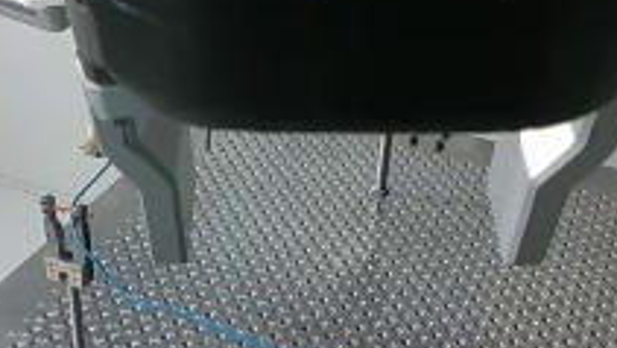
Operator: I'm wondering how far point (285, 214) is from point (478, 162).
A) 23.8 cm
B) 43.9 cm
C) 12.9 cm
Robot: A
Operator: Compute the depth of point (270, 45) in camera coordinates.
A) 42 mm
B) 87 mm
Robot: B
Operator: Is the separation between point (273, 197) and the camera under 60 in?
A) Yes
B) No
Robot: A
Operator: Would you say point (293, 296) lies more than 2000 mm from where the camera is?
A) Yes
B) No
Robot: B
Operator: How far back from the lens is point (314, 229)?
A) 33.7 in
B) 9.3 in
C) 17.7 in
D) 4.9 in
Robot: A
